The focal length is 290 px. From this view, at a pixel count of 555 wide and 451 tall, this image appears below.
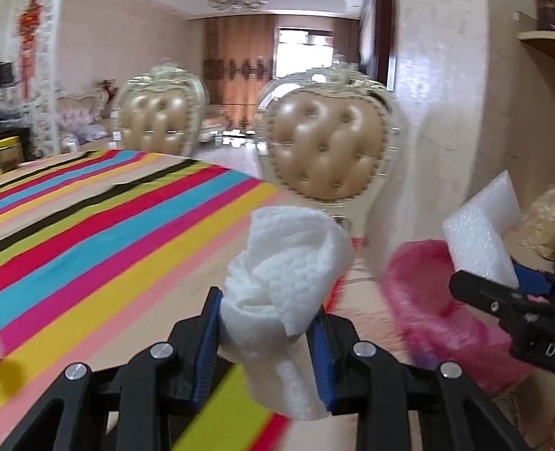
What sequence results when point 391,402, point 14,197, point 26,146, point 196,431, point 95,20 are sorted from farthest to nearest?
1. point 95,20
2. point 26,146
3. point 14,197
4. point 196,431
5. point 391,402

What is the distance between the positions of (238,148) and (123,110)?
126.38 inches

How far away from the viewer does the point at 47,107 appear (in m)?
1.731

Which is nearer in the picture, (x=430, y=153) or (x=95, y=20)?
(x=430, y=153)

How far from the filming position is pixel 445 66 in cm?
56.3

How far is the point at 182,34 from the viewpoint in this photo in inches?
172.28

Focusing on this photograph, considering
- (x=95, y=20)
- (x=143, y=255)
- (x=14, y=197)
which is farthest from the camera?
(x=95, y=20)

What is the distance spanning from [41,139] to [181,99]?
1774mm

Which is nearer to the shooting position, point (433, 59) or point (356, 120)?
point (433, 59)

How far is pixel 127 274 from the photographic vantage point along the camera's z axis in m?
0.295

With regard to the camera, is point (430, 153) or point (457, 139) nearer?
point (457, 139)

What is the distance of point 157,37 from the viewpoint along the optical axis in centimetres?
379.6

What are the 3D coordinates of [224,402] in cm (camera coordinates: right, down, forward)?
(-3.6, 12.3, 17.5)

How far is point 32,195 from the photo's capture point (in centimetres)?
48.0

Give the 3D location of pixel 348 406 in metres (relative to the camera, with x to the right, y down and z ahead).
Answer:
(0.019, 0.046, 0.063)

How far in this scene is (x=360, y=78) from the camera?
0.937m

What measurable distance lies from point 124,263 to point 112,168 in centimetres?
47.8

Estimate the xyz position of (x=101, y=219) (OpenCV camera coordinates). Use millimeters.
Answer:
(-283, -10, 412)

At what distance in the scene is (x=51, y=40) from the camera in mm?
1460

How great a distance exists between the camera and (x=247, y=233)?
40.7 cm

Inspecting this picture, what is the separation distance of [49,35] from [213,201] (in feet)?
8.101

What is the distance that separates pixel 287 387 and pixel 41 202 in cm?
60.4
